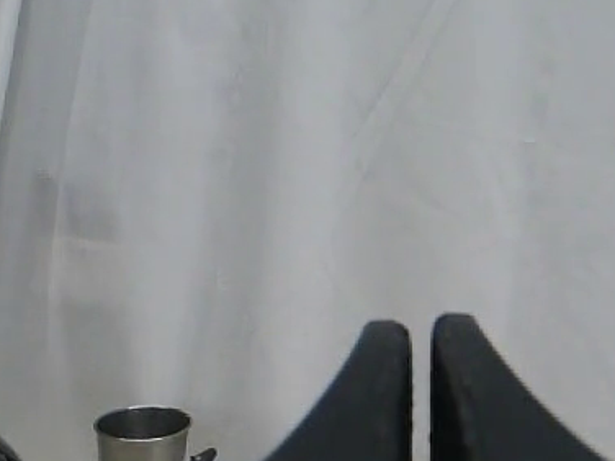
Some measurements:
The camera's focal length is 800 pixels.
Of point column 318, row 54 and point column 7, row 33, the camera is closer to point column 318, row 54.
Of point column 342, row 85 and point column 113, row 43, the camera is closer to point column 342, row 85.
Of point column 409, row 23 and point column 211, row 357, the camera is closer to point column 409, row 23.
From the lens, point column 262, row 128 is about 81.9 centimetres away.
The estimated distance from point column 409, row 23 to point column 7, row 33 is 45.6 centimetres.
